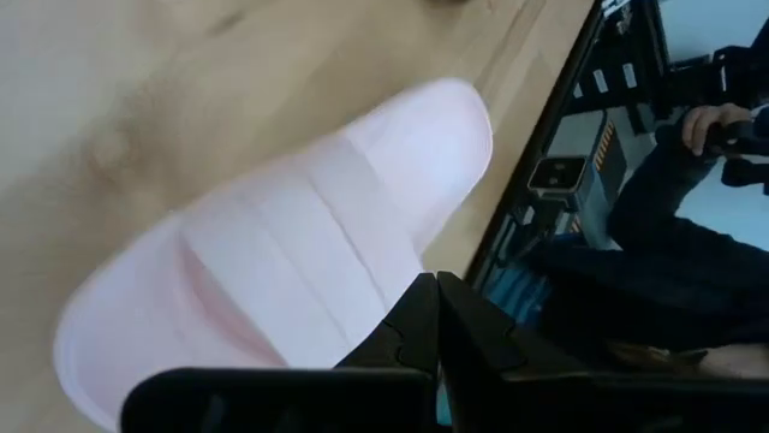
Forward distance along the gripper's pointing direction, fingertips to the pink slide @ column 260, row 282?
22 mm
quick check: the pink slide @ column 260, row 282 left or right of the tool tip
Left
